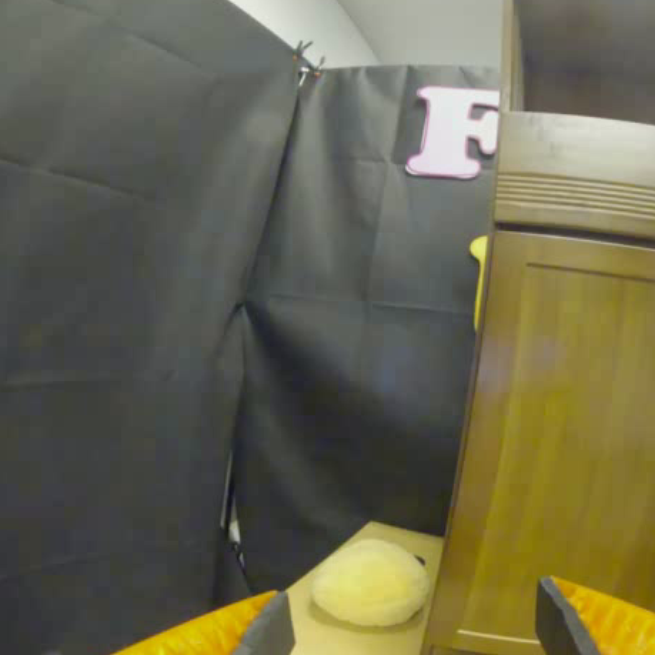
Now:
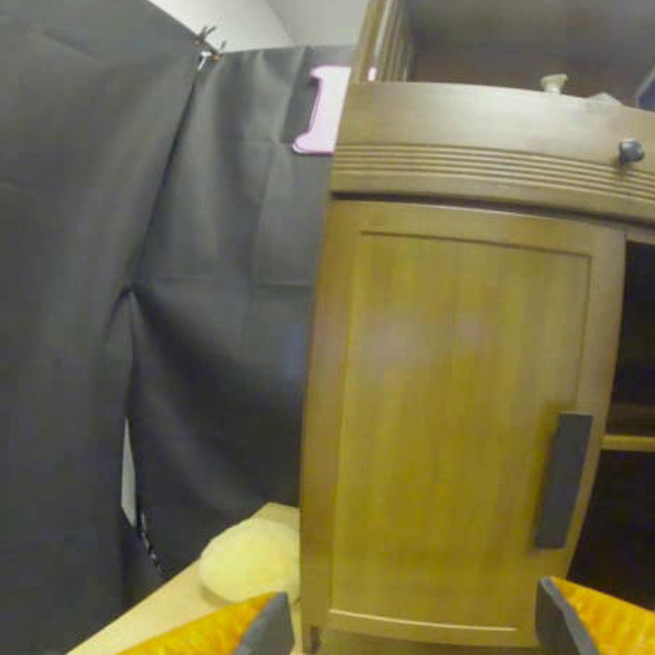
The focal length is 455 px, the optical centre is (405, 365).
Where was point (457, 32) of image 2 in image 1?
[566, 58]
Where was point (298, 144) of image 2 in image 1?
[411, 166]
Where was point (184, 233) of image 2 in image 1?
[294, 238]
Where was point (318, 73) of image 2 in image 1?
[425, 94]
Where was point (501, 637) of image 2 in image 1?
out of view
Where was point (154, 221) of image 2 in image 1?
[264, 226]
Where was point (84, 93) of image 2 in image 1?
[194, 99]
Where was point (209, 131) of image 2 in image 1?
[316, 144]
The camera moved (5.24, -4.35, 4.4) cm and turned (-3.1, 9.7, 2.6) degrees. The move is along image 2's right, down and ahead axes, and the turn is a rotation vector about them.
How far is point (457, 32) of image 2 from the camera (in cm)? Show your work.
In image 1: (566, 58)
Lens distortion: too large to triangulate
Estimated depth ≈ 58.8 cm
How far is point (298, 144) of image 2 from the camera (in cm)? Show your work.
In image 1: (411, 166)
Lens distortion: too large to triangulate
Estimated depth ≈ 97.2 cm
